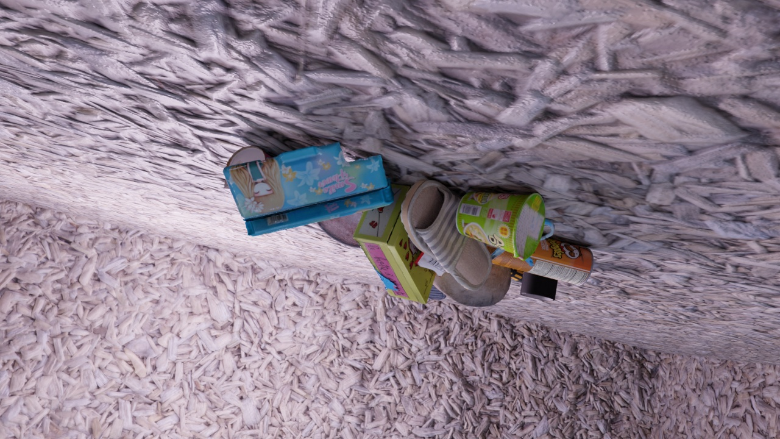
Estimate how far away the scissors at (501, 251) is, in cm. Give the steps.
Opposite edges: (491, 259), (554, 222)
True size across the line of sight ≈ 12.6 cm
Size in pixels = sqrt((554 - 491)^2 + (259 - 222)^2) = 73 px
Focal length ≈ 560 px
Distance from the camera = focal length * true size / size in pixels = 560 * 12.6 / 73 = 96.7 cm
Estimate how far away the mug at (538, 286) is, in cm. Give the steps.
Opposite edges: (521, 282), (556, 290)
True size across the line of sight ≈ 8.4 cm
Size in pixels = sqrt((556 - 521)^2 + (290 - 282)^2) = 36 px
Distance from the camera = focal length * true size / size in pixels = 560 * 8.4 / 36 = 130.7 cm
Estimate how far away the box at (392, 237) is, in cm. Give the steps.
Opposite edges: (391, 185), (427, 301)
True size across the line of sight ≈ 21.3 cm
Size in pixels = sqrt((427 - 391)^2 + (301 - 185)^2) = 121 px
Distance from the camera = focal length * true size / size in pixels = 560 * 21.3 / 121 = 98.6 cm
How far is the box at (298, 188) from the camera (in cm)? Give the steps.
Opposite edges: (231, 194), (382, 162)
True size across the line of sight ≈ 23.0 cm
Size in pixels = sqrt((382 - 231)^2 + (194 - 162)^2) = 154 px
Distance from the camera = focal length * true size / size in pixels = 560 * 23.0 / 154 = 83.6 cm
